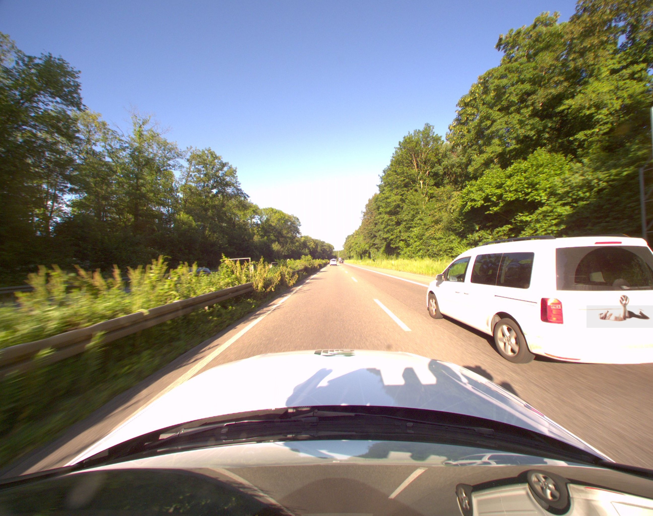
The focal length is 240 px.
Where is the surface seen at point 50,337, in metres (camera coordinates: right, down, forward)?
(-3.22, 0.92, 2.80)

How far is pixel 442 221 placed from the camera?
24.9 meters

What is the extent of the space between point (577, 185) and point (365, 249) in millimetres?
60741

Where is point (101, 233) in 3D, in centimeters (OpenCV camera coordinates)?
(-2157, -214, 2293)

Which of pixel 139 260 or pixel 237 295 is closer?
pixel 237 295

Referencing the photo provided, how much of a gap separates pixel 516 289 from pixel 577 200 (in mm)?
14151

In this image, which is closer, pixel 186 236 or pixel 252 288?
pixel 252 288

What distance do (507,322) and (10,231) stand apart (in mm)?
25454

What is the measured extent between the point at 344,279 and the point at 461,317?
15.1m

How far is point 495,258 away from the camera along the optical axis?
4.16 m

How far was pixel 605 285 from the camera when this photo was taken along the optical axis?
240 cm

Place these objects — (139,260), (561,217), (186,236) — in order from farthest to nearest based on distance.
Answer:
(186,236), (139,260), (561,217)

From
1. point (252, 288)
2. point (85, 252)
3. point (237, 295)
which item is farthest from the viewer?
point (85, 252)

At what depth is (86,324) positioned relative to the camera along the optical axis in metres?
3.22

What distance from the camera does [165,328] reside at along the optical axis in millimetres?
4345

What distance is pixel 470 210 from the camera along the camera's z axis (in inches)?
796

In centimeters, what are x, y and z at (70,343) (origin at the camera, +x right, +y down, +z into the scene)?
(-303, 100, 284)

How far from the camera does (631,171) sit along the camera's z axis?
33.1 ft

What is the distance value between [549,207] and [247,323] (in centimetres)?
1679

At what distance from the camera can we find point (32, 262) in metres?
16.4

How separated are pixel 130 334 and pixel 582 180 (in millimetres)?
17824

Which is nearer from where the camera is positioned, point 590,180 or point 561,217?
point 590,180

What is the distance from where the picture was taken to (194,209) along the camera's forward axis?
127ft
